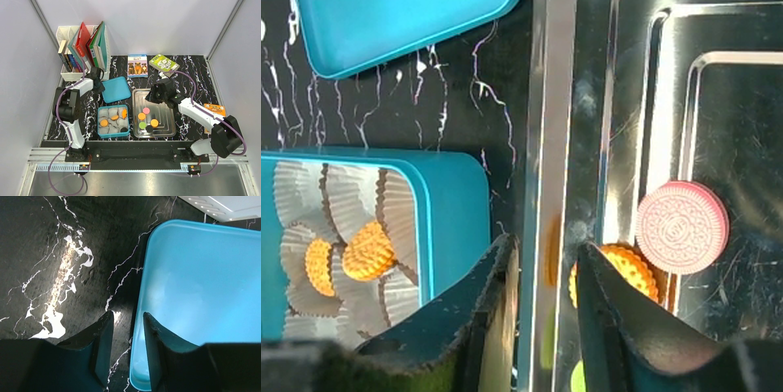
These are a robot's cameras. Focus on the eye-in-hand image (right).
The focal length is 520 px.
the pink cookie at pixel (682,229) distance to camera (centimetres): 24.9
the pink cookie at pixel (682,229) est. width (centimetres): 4.5
